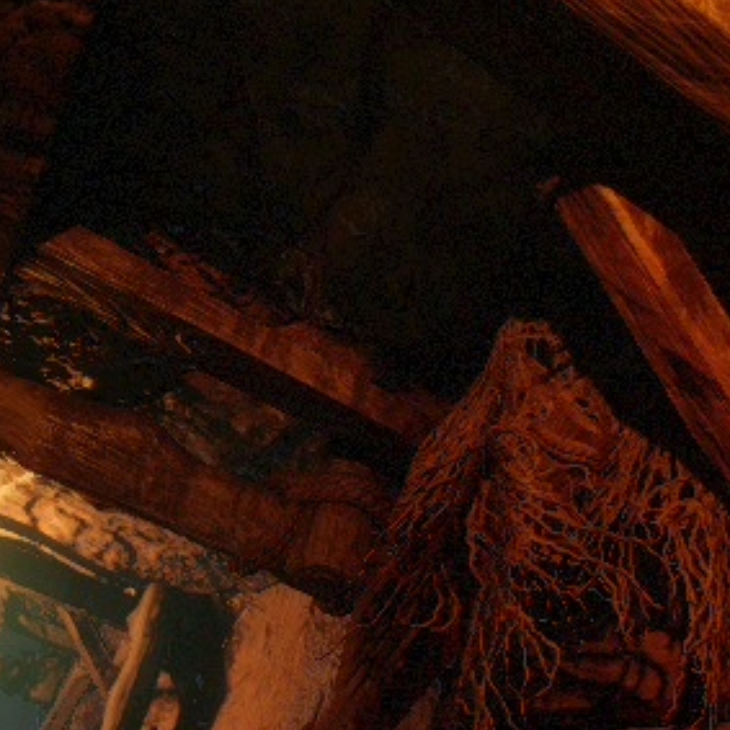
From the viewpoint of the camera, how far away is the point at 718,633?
2.04 m

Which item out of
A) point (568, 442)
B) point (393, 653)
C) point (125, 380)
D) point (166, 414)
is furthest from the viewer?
point (166, 414)

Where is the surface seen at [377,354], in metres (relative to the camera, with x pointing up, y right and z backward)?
(0.03, 0.04, -3.67)

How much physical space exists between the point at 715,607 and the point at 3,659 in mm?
8160

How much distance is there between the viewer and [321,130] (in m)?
2.74

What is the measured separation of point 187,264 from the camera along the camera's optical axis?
135 inches

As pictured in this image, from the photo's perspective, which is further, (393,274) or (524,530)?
(393,274)

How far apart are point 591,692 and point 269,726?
365cm

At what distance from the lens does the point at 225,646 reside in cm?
650

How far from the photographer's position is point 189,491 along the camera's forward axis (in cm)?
339

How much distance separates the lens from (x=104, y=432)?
326cm

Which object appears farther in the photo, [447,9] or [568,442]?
[568,442]

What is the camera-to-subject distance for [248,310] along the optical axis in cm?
359

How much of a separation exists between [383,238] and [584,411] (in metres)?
0.96

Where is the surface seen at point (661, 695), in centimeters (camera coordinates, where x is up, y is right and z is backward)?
(-90, 79, -223)

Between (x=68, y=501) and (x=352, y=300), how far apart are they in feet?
10.5

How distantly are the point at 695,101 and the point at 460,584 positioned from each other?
157cm

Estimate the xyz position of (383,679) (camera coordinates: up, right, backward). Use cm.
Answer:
(-110, 6, -280)

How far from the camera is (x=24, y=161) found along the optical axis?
2.38m

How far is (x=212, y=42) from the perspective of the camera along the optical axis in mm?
2485

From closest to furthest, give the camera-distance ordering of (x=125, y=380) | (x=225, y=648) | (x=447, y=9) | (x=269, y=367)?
(x=447, y=9) < (x=269, y=367) < (x=125, y=380) < (x=225, y=648)

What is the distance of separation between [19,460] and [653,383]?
232cm

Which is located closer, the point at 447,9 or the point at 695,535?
the point at 447,9
